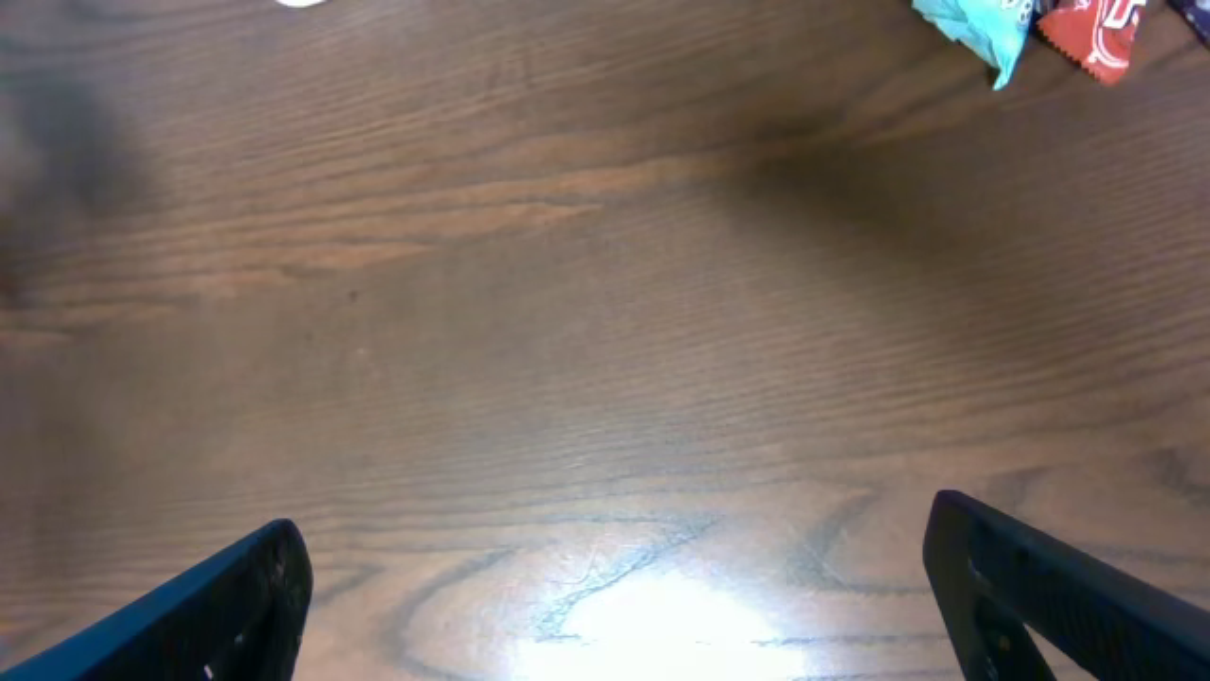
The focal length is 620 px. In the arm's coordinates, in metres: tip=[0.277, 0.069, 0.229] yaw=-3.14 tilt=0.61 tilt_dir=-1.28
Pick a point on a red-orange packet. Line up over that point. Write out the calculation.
Red-orange packet: pixel (1089, 27)
Where the gripper would land: (688, 473)
Offset right in the image ≈ 0.189 m
Offset up in the image ≈ 0.208 m
Image right, in the arm's axes = (cos(yaw), sin(yaw)) = (cos(-3.14), sin(-3.14)) = (-1.000, -0.002)
Image up, in the arm's axes = (-sin(yaw), cos(yaw)) = (0.002, -1.000)
Move = offset right × image right + offset up × image up = 0.189 × (-1.000, -0.002) + 0.208 × (0.002, -1.000) = (-0.189, -0.208) m
New position = tip + move = (0.277, 0.069) + (-0.189, -0.208) = (0.088, -0.139) m
Length of the move = √((-0.189)² + (-0.208)²) = 0.281 m
Lined up to begin with (within 0.02 m)? 0.281 ≥ 0.02, so no
